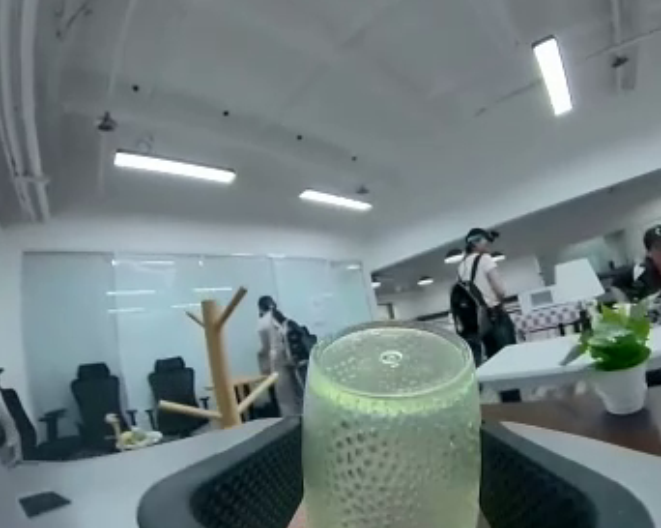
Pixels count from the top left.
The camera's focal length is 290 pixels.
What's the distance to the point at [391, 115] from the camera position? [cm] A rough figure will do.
I'd estimate 359 cm.
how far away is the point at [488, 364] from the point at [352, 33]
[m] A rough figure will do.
Estimated: 3.01 m.
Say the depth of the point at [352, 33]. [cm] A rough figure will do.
Close to 242 cm.
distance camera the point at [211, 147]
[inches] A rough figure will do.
Roughly 142 in from the viewpoint.
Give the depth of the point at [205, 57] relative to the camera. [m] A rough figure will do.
About 2.51 m from the camera.
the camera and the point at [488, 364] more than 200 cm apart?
no
